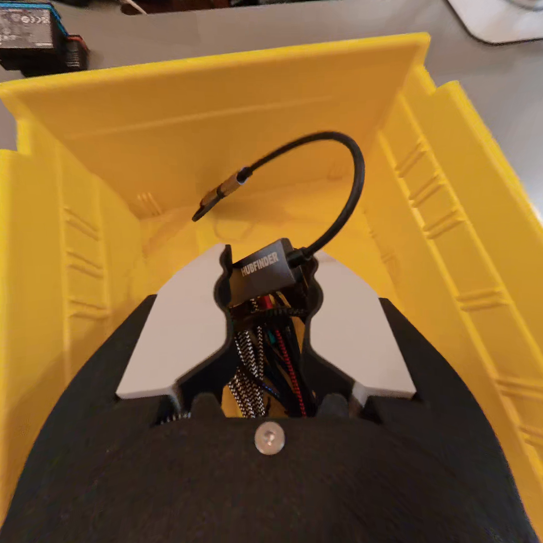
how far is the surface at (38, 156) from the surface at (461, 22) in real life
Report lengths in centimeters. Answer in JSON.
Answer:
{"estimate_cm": 45.8}
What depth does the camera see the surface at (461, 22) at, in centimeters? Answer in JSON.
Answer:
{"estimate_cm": 29.6}
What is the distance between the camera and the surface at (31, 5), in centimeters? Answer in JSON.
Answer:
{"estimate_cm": 20.6}
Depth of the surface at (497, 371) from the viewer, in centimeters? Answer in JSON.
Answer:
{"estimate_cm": 13.4}
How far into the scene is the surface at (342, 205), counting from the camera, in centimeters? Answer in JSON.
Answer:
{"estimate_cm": 21.7}
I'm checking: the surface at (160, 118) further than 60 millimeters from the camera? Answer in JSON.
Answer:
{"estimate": true}
